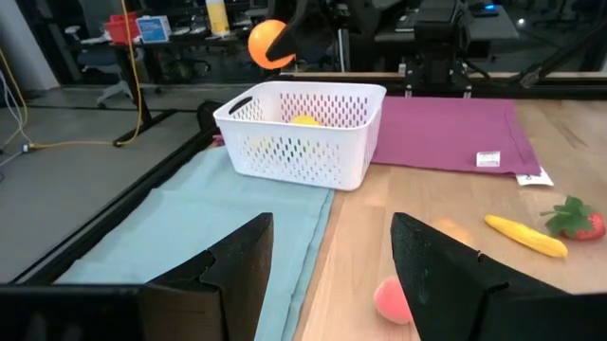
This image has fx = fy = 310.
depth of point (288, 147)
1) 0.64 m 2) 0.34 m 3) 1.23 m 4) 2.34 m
2
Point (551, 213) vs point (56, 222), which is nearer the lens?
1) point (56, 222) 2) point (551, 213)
2
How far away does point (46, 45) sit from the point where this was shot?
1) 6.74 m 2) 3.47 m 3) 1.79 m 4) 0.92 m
2
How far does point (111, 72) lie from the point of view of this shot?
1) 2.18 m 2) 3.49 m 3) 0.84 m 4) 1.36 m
2
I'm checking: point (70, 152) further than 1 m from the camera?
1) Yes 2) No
1
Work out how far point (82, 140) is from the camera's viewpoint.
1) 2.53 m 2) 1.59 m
1
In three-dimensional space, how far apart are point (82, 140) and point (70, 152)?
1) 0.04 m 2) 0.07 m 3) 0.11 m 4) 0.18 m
4
